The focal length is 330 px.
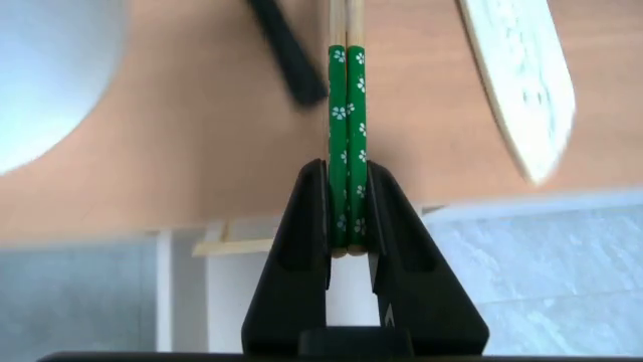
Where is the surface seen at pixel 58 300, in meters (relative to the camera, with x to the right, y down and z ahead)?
(-0.732, 0.336, 0.912)

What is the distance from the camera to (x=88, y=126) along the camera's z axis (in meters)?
0.186

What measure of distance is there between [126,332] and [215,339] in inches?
21.44

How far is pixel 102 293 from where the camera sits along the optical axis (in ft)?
2.990

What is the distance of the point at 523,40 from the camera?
19.5 centimetres

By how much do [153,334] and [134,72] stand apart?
0.918 meters

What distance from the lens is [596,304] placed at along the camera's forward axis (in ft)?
2.868

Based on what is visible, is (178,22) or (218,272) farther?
(218,272)

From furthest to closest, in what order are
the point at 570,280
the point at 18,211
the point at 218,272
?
the point at 570,280
the point at 218,272
the point at 18,211

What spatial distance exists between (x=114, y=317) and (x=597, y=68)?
3.660 feet

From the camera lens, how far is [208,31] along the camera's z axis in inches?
8.04

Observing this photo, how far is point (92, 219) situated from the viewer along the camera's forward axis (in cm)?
17.6

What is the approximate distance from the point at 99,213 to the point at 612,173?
28.9cm

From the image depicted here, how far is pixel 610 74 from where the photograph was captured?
20.0 centimetres

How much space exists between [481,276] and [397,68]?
85.3cm

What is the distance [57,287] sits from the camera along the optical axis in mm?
916

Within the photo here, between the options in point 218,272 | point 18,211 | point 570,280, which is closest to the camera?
point 18,211

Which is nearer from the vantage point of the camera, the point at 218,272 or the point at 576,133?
the point at 576,133

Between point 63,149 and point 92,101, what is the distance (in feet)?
0.103

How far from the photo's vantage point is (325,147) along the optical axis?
0.611 ft

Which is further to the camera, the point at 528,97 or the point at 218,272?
the point at 218,272

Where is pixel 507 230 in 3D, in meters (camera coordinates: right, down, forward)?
(0.516, 0.139, 0.902)

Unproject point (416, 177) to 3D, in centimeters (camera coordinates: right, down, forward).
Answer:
(5.3, -0.1, 18.3)
